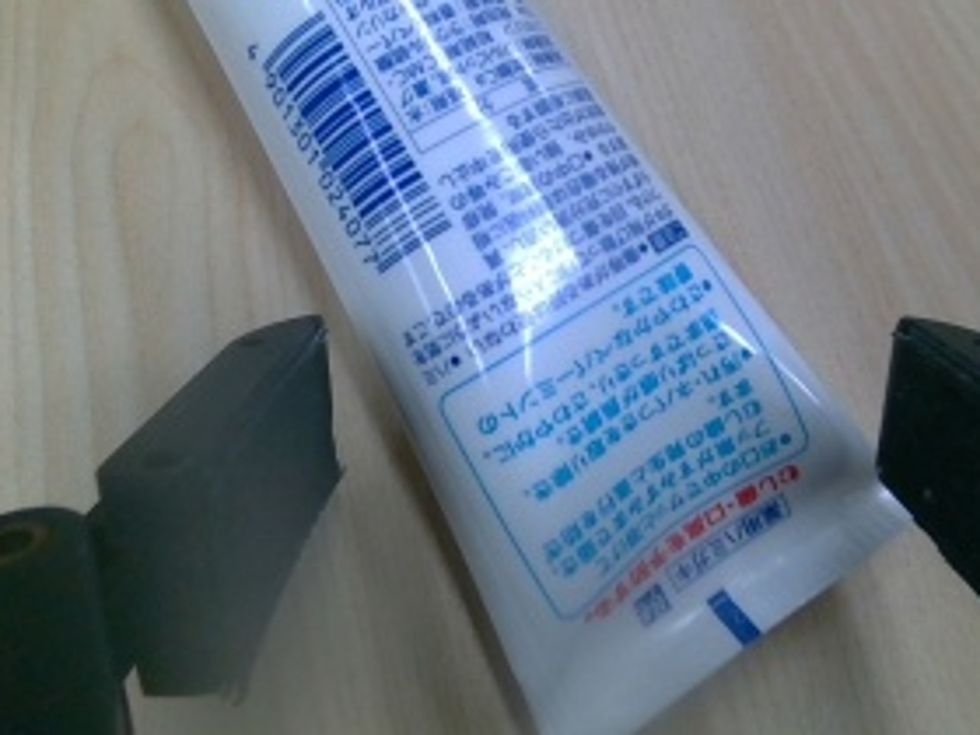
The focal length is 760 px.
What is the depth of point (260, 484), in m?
0.07
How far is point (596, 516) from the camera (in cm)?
9.6
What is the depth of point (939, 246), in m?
0.13
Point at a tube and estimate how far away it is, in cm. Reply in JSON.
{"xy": [645, 449], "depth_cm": 9.9}
